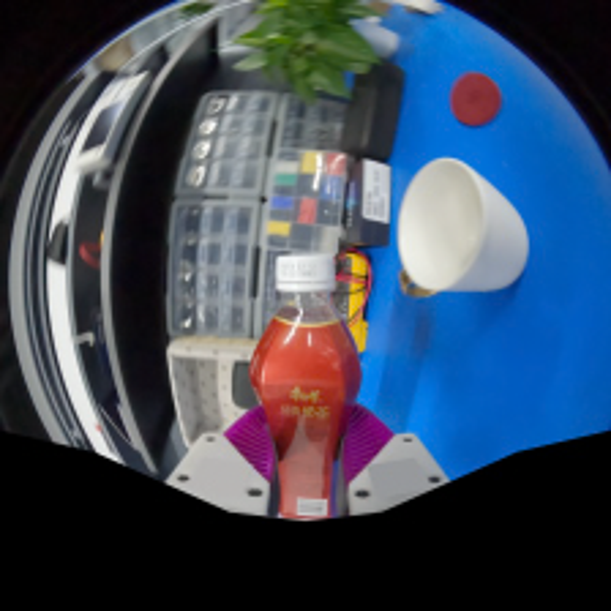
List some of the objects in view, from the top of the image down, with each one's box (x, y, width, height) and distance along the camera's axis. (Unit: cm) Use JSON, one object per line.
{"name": "clear plastic organizer box", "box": [175, 90, 103, 106], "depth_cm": 38.6}
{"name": "clear plastic organizer box", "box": [275, 93, 71, 57], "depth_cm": 41.0}
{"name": "clear plastic organizer box", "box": [254, 150, 98, 188], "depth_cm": 39.2}
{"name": "white cup", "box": [398, 158, 131, 139], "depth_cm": 15.9}
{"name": "black box", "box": [344, 158, 46, 87], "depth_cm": 33.2}
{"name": "clear plastic organizer box", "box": [166, 199, 96, 139], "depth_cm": 42.9}
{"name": "yellow multimeter", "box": [336, 254, 32, 98], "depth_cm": 38.8}
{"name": "white plastic basket", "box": [166, 336, 90, 111], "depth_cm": 44.8}

